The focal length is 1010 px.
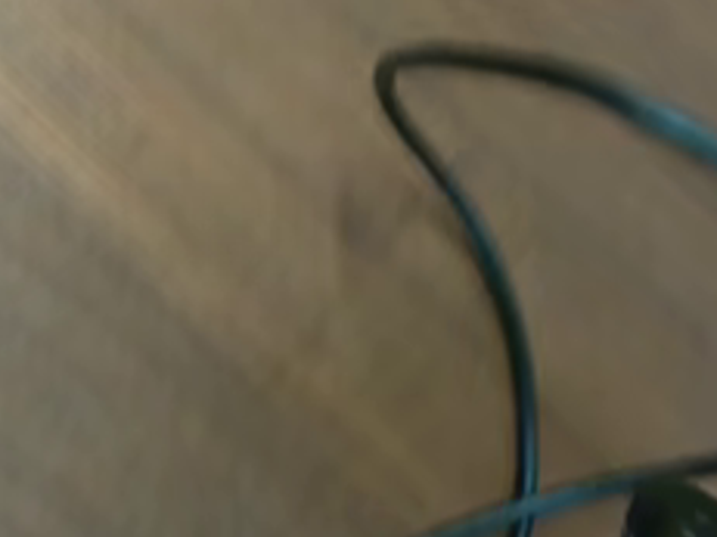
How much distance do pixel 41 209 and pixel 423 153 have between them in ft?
0.400

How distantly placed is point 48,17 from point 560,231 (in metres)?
0.178

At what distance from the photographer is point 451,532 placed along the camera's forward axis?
1.026 ft

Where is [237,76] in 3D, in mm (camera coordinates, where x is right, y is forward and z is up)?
(-35, 289, 56)

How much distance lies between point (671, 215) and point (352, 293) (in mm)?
128

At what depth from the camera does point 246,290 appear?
11.20 inches

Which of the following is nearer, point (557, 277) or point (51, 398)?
point (51, 398)

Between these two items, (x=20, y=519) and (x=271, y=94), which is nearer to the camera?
(x=20, y=519)

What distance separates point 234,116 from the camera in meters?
0.287

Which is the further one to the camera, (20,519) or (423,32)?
(423,32)

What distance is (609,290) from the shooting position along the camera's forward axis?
1.154 ft

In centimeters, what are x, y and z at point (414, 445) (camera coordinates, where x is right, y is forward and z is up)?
(1.4, 30.8, -5.1)

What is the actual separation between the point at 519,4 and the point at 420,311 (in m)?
0.111

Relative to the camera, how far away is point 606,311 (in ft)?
1.149

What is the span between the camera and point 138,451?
0.869 ft

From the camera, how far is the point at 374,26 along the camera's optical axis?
31.4cm

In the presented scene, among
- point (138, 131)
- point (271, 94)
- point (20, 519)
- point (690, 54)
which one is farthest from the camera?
point (690, 54)

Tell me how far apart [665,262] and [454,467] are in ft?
0.356

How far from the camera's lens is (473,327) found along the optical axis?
32.3 centimetres

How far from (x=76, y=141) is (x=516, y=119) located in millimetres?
148

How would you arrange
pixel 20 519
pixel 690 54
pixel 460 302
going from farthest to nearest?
pixel 690 54 > pixel 460 302 > pixel 20 519

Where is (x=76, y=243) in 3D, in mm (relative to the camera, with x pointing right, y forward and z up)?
(-75, 260, 6)

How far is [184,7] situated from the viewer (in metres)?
0.281
